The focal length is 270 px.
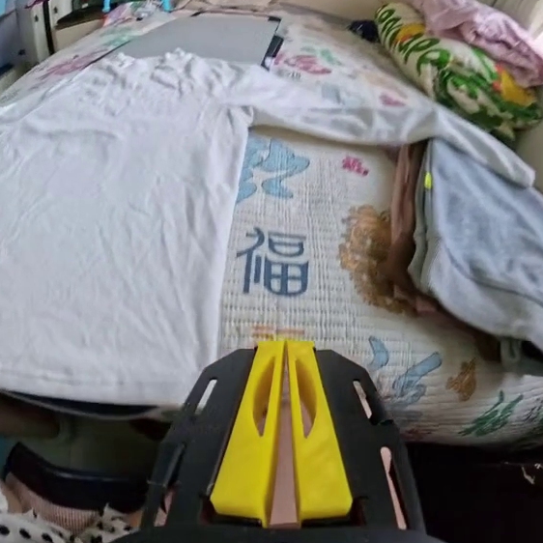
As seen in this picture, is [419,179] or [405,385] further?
[419,179]

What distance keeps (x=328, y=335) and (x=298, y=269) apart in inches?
4.29

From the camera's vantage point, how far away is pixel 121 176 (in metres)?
0.404

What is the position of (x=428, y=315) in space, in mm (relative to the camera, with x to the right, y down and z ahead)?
(267, 62, 415)

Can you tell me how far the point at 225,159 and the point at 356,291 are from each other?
311 millimetres

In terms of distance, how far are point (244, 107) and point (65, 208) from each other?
0.415 metres

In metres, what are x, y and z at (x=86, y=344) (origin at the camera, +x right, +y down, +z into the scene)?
(-0.218, 0.071, 0.271)

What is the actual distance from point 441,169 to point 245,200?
0.393m

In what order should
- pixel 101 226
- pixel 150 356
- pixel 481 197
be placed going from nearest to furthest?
pixel 150 356 < pixel 101 226 < pixel 481 197

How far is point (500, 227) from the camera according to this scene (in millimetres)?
438

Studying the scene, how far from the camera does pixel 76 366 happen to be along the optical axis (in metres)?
0.255

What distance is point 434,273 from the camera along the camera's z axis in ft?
1.205

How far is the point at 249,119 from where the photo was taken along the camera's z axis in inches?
22.15

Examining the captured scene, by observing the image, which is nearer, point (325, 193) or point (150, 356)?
point (150, 356)

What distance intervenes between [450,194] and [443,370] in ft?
1.083

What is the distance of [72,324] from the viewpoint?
0.908 feet

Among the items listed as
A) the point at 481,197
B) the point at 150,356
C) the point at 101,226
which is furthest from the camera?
the point at 481,197

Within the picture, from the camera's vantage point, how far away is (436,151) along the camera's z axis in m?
0.519

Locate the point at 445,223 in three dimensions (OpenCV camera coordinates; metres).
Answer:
(0.290, -0.097, 0.413)

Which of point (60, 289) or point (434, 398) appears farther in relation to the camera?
point (434, 398)

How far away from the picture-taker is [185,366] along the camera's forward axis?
0.287 meters

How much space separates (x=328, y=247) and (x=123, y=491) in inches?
23.18

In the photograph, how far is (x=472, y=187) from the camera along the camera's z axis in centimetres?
48.6
